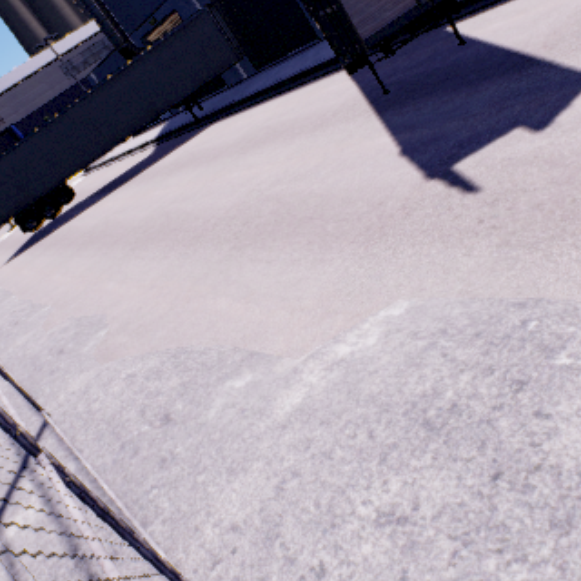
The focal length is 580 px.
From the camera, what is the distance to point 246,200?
35.8 ft

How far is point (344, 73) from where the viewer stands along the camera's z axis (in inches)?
598

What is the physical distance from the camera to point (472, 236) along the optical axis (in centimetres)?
540

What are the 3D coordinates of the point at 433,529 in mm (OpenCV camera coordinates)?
(762, 1257, 3244)

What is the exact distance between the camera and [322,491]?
3931 millimetres

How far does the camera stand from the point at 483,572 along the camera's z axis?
291cm

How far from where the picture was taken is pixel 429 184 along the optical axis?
22.4ft

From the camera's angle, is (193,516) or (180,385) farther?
(180,385)

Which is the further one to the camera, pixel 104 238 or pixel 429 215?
pixel 104 238

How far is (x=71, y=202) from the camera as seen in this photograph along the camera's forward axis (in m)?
30.1

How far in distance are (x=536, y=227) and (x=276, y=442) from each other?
2805mm

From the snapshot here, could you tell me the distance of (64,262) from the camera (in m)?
17.1

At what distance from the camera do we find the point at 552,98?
6649mm

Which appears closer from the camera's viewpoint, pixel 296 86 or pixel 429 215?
pixel 429 215

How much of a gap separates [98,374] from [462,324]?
214 inches

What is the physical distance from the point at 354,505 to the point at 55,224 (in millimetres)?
25665

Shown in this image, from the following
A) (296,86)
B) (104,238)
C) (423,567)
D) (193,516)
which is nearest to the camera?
(423,567)

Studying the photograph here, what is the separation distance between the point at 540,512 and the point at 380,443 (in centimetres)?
117

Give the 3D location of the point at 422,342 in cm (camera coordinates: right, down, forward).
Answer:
(101, 38, 453)

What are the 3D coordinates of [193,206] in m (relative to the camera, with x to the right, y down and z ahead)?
(-2.22, -1.97, 13.12)

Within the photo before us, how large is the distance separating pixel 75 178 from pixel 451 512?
44091 mm

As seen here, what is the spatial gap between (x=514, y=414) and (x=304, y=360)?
219cm

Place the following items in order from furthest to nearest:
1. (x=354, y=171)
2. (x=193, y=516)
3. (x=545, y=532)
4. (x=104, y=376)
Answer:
(x=354, y=171) → (x=104, y=376) → (x=193, y=516) → (x=545, y=532)
